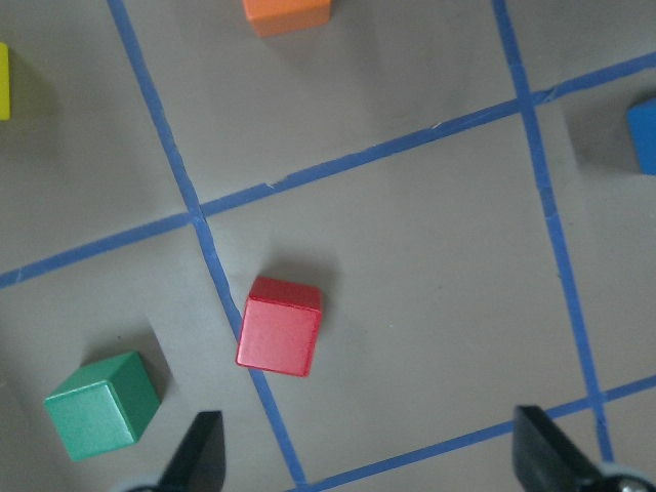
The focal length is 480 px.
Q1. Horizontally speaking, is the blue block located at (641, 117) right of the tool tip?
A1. yes

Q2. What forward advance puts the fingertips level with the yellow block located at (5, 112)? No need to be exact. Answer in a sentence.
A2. The along-axis distance from the fingertips to the yellow block located at (5, 112) works out to 17 cm.

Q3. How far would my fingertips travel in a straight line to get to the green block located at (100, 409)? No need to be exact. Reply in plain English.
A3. Straight-line range from the fingertips to the green block located at (100, 409): 23 cm.

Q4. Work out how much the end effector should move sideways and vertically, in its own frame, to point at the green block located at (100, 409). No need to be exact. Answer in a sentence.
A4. It's 16 cm left and 7 cm down in the gripper's frame.

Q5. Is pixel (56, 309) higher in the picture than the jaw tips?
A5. Yes.

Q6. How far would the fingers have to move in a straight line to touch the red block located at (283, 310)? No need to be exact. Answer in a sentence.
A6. The red block located at (283, 310) sits 15 cm from the gripper's fingertips.

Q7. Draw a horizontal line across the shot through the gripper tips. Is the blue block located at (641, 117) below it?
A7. No.

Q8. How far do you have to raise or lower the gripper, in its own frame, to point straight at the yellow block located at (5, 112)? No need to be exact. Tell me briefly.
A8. Move 13 cm up.

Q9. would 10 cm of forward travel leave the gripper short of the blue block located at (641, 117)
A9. yes

